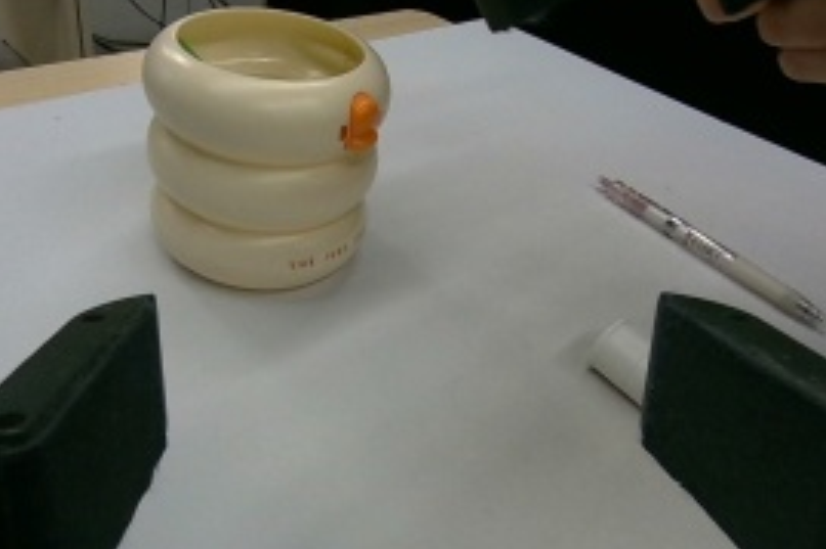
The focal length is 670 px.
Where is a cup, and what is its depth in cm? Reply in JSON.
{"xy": [265, 145], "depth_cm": 25.1}
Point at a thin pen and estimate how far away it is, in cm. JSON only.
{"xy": [710, 249], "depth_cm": 37.7}
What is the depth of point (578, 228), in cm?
38.7
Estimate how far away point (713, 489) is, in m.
0.084
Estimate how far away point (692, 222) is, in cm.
41.2
